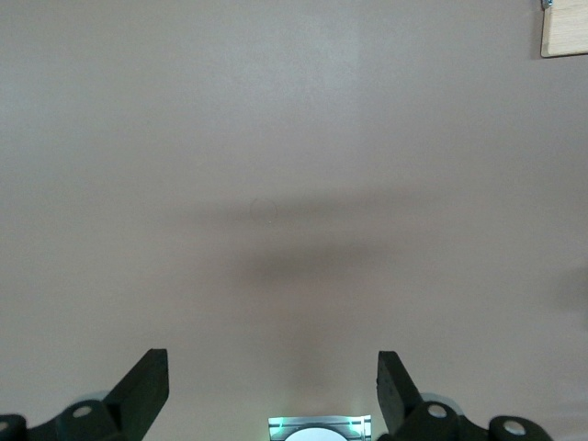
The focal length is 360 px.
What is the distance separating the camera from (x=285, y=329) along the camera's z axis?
2.039 feet

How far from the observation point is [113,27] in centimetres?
49.6

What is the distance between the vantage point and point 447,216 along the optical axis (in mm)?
557

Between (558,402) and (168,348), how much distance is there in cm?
71.6

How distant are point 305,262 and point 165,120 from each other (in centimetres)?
30.7

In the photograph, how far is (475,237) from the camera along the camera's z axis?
0.565 meters

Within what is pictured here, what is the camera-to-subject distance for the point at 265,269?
0.591 metres

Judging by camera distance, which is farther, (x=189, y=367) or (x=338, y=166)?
(x=189, y=367)

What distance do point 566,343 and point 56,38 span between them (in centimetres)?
94.3

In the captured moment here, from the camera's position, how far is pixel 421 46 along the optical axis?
49.2 centimetres

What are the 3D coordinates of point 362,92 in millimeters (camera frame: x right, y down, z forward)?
(94, -190, 511)

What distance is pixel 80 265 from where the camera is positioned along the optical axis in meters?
0.600

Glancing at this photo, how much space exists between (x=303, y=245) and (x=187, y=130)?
251 millimetres

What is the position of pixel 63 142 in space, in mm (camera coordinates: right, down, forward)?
(-359, -126, 543)

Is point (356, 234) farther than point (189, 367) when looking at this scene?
No

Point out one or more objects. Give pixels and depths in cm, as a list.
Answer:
- board (564, 28): 47.8 cm

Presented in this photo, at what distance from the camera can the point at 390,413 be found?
13.0cm
